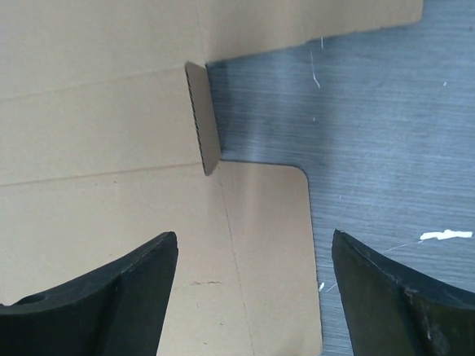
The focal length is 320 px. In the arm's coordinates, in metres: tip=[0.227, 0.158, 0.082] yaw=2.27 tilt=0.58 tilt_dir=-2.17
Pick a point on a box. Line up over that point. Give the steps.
Box: pixel (107, 134)
Where the gripper would land: (271, 192)
Offset right in the image ≈ -0.115 m
Offset up in the image ≈ 0.037 m
Image right, in the arm's axes = (cos(yaw), sin(yaw)) = (cos(2.27), sin(2.27)) = (-0.644, 0.765)
Image up, in the arm's axes = (-sin(yaw), cos(yaw)) = (-0.765, -0.644)
Move = offset right · image right + offset up · image up = -0.115 · (-0.644, 0.765) + 0.037 · (-0.765, -0.644) = (0.046, -0.112) m
Target = tip + move = (0.227, 0.158) + (0.046, -0.112) = (0.273, 0.046) m
Distance to move = √(0.046² + (-0.112)²) = 0.121 m
Already lined up (within 0.02 m)? 0.121 ≥ 0.02, so no
